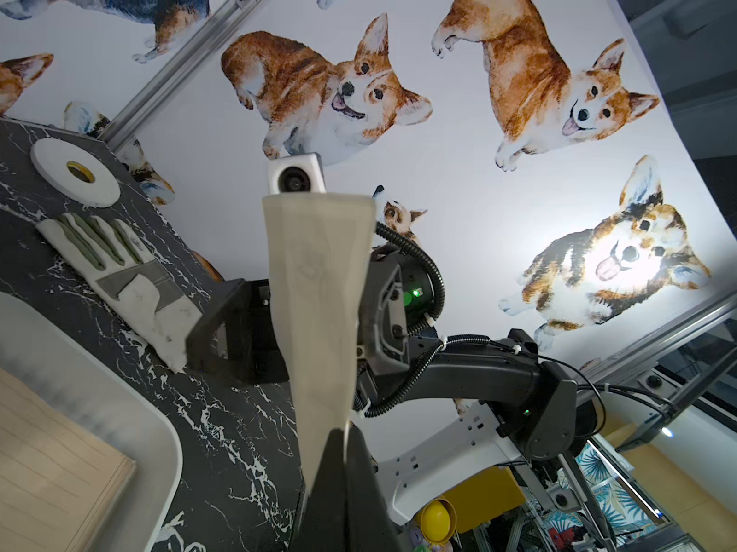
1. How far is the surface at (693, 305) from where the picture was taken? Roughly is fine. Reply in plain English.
The surface at (693, 305) sits about 0.73 meters away.
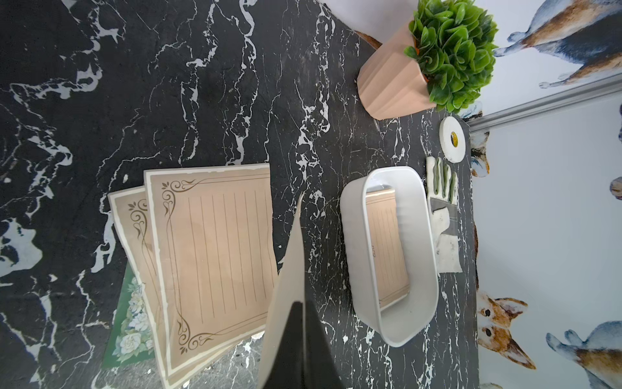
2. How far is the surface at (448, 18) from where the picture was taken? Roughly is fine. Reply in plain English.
The surface at (448, 18) sits about 0.27 meters away.
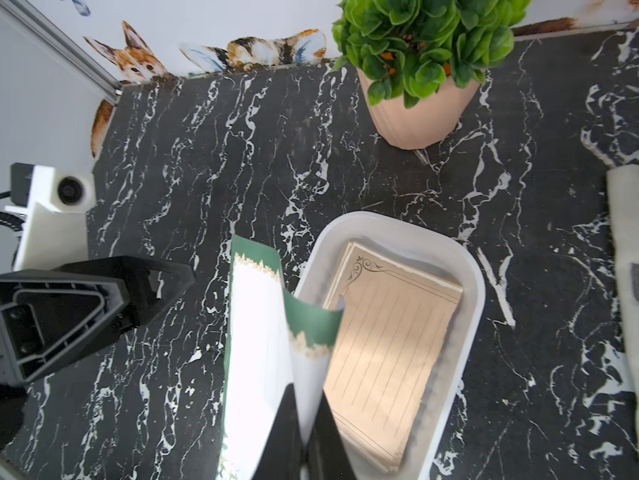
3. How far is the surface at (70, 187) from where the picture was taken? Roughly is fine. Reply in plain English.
The surface at (70, 187) sits about 0.20 meters away.
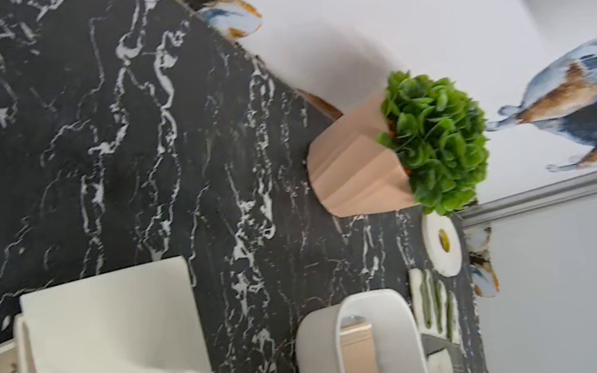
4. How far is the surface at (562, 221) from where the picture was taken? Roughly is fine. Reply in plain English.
The surface at (562, 221) sits about 0.87 meters away.
